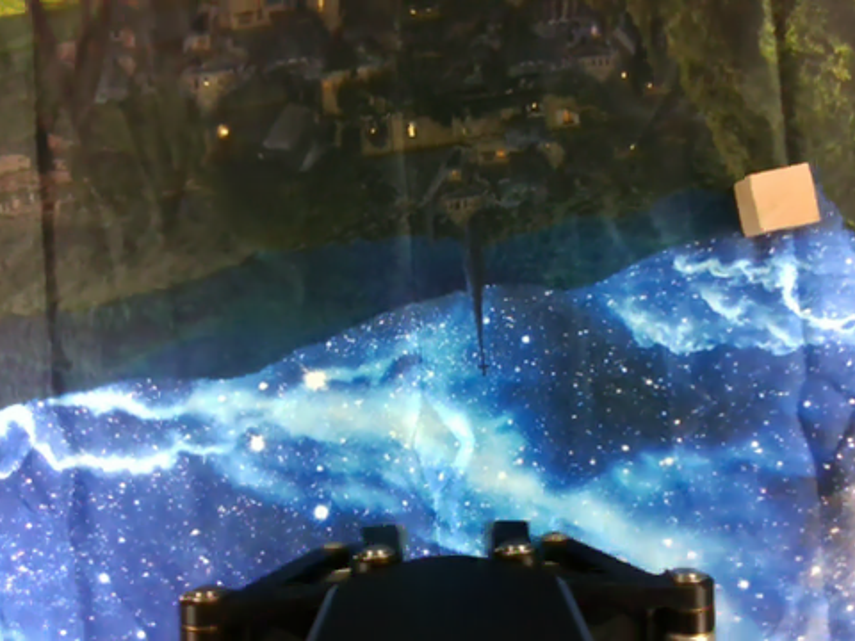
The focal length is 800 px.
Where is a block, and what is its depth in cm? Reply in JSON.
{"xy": [775, 194], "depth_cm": 40.2}
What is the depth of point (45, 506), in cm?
46.2
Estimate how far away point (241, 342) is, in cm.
45.4
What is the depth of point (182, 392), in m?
0.457
